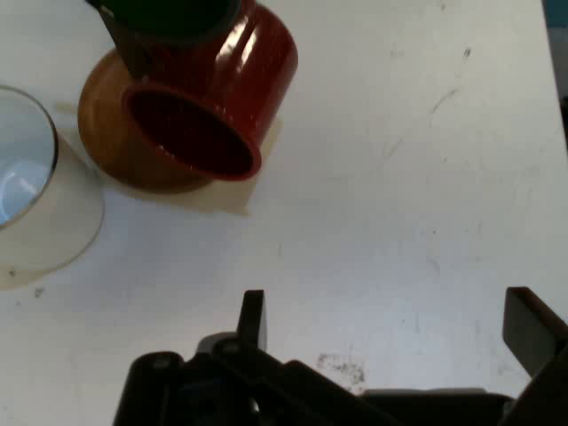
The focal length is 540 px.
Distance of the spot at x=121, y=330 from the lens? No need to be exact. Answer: About 40 centimetres
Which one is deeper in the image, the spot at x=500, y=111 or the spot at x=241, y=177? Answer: The spot at x=500, y=111
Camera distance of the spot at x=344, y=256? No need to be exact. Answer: About 41 centimetres
